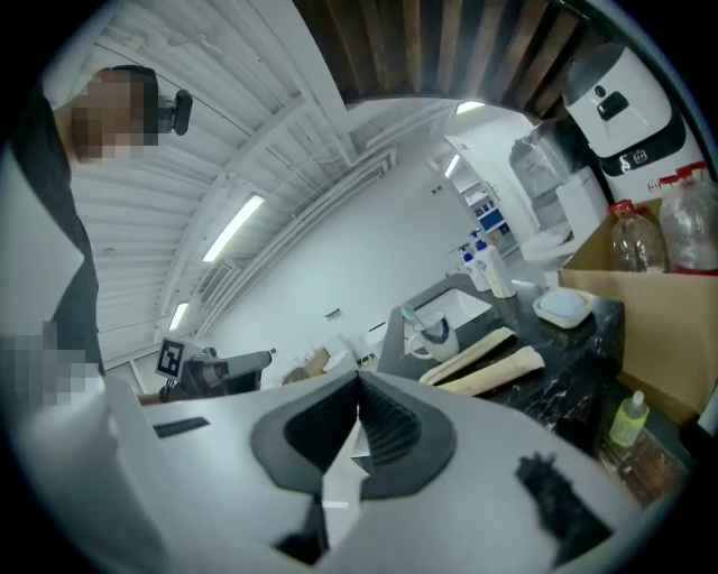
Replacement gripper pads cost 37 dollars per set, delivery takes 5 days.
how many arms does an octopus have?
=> Eight
How far back from the lens is the cup at x=435, y=333?
=> About 31 cm from the camera.
Given the spot at pixel x=316, y=234 and the spot at pixel x=426, y=198, return the one farther from the camera.
=> The spot at pixel x=316, y=234 is further away.
Camera distance of the spot at pixel x=379, y=260?
=> 273 cm or so.
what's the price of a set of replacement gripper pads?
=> 37 dollars per set
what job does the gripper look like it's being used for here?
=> Probably handling or tidying items around a sink
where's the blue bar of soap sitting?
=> It's in a pale soap dish on the dark countertop.
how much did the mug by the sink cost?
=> Can't tell from the photo
